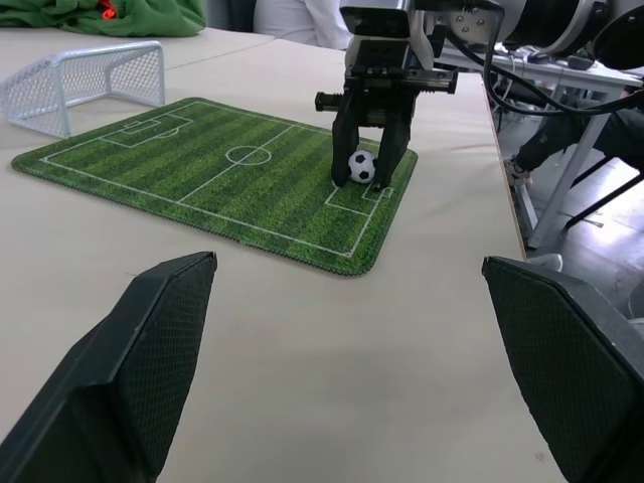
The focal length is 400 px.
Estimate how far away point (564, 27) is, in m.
0.294
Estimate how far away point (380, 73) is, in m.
0.263
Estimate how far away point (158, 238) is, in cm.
19.8
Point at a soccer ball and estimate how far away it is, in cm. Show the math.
Position in the image: (363, 161)
Edge pixels: (359, 182), (364, 151)
Span in pixels = sqrt((364 - 359)**2 + (182 - 151)**2) = 31 px
Physical span ~ 2.1 cm
Depth = focal length * physical span / span in pixels = 400 * 2.1 / 31 = 27.1 cm
